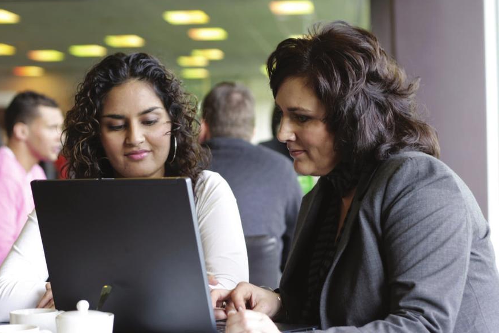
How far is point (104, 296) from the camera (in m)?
1.328
